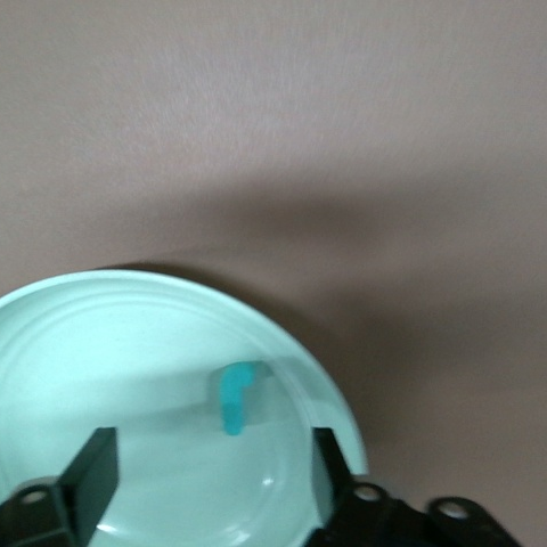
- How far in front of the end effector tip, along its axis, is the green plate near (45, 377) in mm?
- 41 mm.
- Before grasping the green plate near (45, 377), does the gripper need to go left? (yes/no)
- Yes.
